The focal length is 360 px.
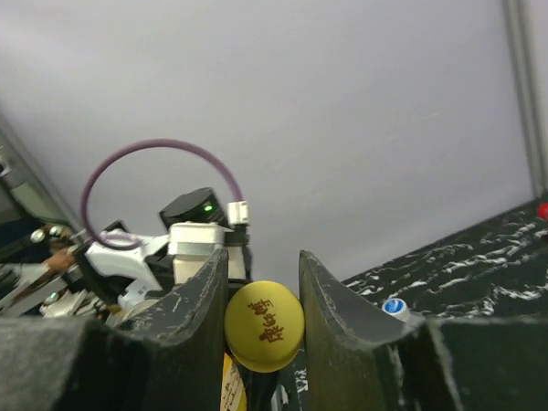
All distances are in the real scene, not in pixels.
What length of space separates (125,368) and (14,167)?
2.857ft

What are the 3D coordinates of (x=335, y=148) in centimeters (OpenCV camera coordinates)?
(13.7, -12.6, 79.9)

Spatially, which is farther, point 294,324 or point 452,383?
point 294,324

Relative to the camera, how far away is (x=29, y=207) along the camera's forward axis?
0.763m

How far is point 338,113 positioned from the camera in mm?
773

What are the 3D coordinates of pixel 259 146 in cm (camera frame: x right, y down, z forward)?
(-3.1, -12.9, 78.7)

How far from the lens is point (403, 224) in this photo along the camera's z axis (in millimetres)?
874

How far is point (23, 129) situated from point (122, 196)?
23.8 cm

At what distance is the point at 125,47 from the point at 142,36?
0.041m

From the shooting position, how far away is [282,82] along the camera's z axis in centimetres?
74.3

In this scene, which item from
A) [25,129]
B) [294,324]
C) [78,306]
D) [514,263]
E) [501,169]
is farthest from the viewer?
[78,306]

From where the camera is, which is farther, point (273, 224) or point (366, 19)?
point (273, 224)

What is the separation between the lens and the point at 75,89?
0.719 m

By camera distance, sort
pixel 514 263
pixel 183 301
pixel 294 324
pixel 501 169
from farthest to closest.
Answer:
pixel 501 169
pixel 514 263
pixel 294 324
pixel 183 301

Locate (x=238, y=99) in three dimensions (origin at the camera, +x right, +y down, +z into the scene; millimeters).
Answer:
(-73, -221, 749)

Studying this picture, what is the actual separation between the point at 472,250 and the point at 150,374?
0.844 m

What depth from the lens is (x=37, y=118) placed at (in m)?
0.733

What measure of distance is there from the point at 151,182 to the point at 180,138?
12.3cm

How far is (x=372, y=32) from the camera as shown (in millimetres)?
719

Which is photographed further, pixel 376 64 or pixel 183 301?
pixel 376 64

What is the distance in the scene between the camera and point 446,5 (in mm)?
709

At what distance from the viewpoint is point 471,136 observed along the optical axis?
80.9 cm

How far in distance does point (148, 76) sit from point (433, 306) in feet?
2.365
